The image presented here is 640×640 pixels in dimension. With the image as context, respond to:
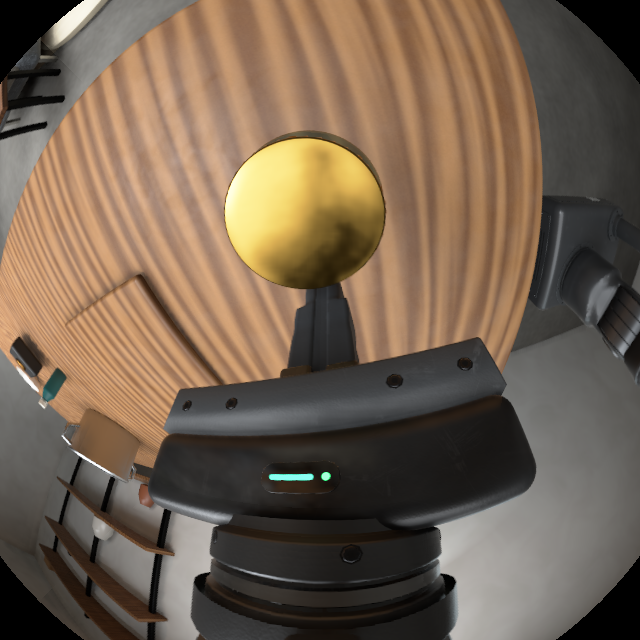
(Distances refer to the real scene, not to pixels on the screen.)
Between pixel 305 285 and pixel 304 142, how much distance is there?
0.221 ft

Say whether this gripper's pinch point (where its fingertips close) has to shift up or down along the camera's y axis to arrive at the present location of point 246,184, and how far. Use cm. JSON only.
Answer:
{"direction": "up", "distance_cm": 3.7}

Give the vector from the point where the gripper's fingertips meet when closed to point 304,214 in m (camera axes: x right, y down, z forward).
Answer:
(-0.010, -0.025, -0.058)

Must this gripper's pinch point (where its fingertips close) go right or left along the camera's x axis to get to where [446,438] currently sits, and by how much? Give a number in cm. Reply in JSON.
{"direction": "right", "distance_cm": 2.4}

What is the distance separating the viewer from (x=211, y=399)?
2.90 inches

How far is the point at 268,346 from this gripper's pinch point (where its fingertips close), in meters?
0.228

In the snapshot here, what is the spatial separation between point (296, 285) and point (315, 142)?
0.223ft

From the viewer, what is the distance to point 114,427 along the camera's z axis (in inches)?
26.29

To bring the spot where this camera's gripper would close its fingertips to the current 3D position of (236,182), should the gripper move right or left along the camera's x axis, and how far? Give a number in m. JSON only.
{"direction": "left", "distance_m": 0.039}

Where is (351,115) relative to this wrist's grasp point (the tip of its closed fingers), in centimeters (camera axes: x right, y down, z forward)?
(2.6, -17.4, 1.5)

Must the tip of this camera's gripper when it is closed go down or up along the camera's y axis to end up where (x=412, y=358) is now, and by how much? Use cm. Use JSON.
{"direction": "down", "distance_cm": 3.1}

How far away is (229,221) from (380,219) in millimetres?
67

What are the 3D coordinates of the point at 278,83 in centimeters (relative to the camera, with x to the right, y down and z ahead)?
(-3.9, -22.4, 14.6)

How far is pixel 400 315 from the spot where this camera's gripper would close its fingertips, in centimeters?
19.5

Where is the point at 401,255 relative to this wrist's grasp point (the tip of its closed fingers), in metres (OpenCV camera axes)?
(0.091, -0.055, 0.108)

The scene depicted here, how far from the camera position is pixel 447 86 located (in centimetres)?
13.3

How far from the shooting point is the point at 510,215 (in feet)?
0.700

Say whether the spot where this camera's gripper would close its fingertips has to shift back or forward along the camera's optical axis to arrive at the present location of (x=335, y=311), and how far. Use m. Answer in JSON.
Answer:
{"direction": "back", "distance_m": 0.040}

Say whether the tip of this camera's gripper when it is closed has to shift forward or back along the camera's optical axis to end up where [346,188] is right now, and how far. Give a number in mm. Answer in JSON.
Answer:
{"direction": "back", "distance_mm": 65}

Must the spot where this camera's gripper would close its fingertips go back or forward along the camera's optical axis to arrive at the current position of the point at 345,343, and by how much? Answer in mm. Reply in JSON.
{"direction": "back", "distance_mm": 58}
